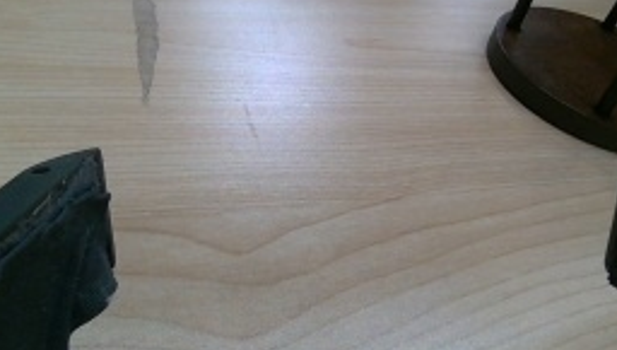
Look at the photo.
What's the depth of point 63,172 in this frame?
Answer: 7.9 cm.
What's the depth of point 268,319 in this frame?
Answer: 13.5 cm.
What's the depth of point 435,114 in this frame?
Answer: 21.2 cm.
